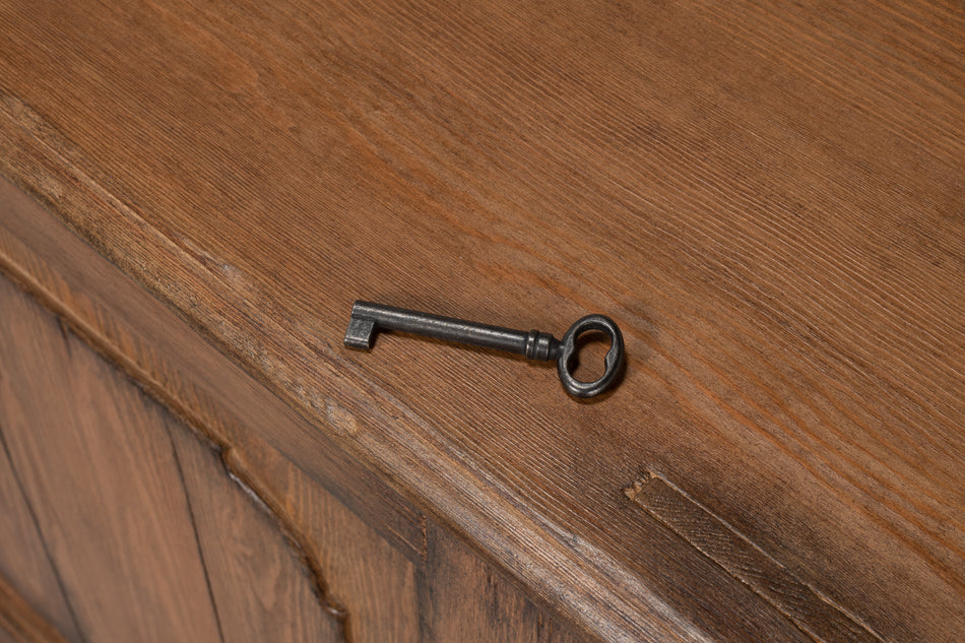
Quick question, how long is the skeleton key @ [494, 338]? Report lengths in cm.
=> Best guess, 7.3 cm.
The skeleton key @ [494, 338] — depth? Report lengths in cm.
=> Estimated at 36.4 cm.
